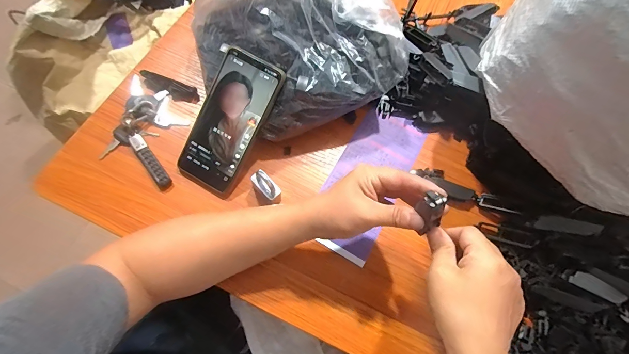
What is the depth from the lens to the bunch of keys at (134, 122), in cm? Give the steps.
Opposite edges: (136, 74), (101, 159)
Physical span across the view: about 12.1 cm
Apparent span = sqrt((136 - 101)^2 + (159 - 74)^2) = 92 px
Focal length: about 310 px
Distance from the camera = focal length * physical span / apparent span = 310 * 12.1 / 92 = 40.8 cm
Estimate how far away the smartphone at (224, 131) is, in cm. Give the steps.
Opposite edges: (258, 57), (200, 185)
Physical span across the view: about 17.2 cm
Apparent span = sqrt((258 - 200)^2 + (185 - 57)^2) = 141 px
Distance from the camera = focal length * physical span / apparent span = 310 * 17.2 / 141 = 37.8 cm
